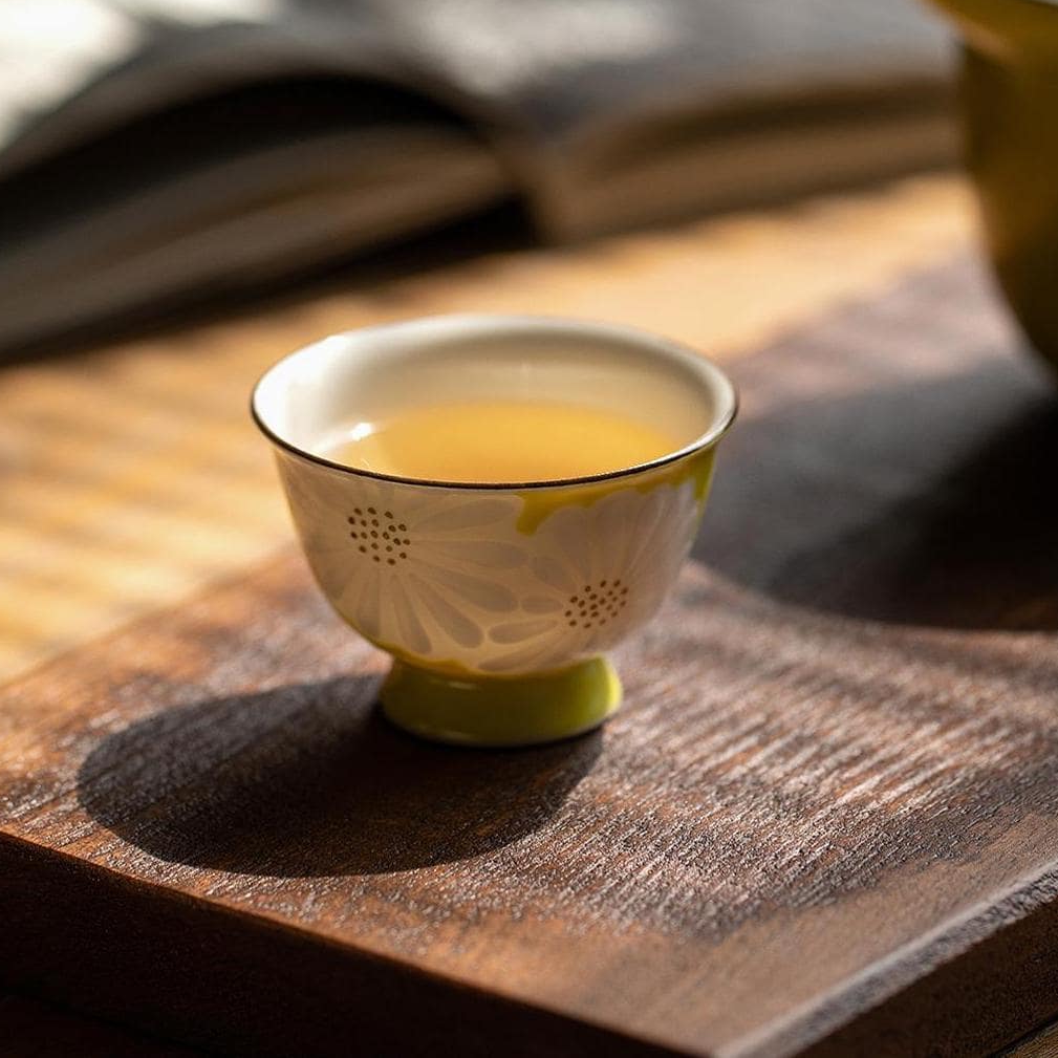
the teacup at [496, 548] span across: 6 cm
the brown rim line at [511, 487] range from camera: 37 cm
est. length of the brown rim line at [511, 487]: 6 cm
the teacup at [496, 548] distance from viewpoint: 38 cm
